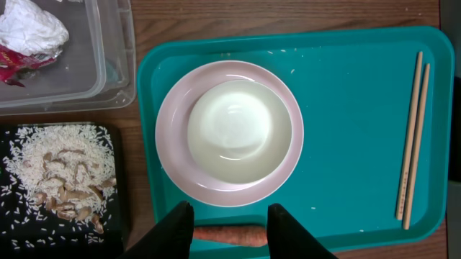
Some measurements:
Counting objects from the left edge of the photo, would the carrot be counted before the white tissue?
No
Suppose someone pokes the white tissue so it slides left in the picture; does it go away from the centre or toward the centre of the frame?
Away from the centre
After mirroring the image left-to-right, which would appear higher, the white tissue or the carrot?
The white tissue
